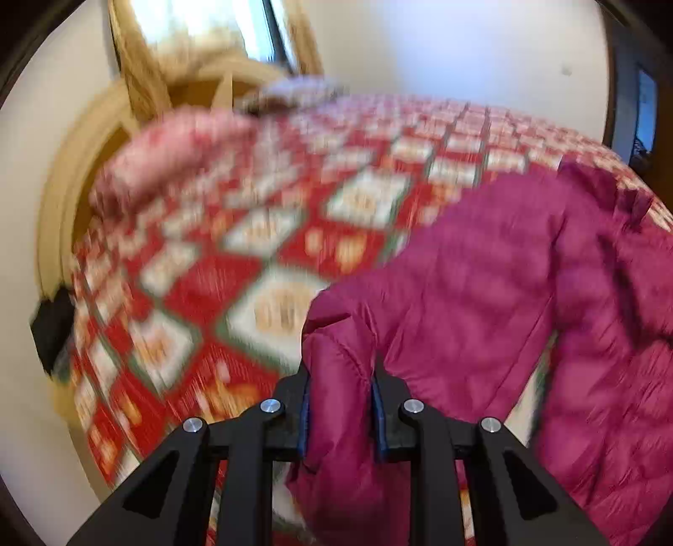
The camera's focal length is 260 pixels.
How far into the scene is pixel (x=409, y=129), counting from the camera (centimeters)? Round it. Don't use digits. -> fifty-five centimetres
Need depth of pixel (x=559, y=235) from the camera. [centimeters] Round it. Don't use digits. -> seventeen centimetres
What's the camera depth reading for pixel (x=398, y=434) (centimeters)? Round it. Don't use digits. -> seven centimetres
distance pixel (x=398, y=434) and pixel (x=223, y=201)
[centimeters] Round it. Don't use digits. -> forty-three centimetres
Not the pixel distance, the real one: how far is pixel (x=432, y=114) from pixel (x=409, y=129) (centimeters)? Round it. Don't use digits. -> twenty-six centimetres
